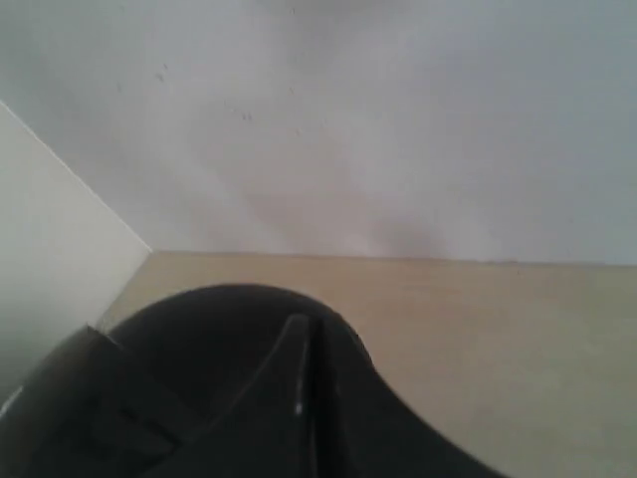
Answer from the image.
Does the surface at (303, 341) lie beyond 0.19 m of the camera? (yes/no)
no
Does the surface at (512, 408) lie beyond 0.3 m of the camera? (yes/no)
yes
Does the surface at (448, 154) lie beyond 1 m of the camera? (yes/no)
no
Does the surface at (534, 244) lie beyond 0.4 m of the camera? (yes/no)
yes
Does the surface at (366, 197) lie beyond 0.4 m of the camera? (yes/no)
yes
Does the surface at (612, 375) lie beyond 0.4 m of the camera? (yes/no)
yes
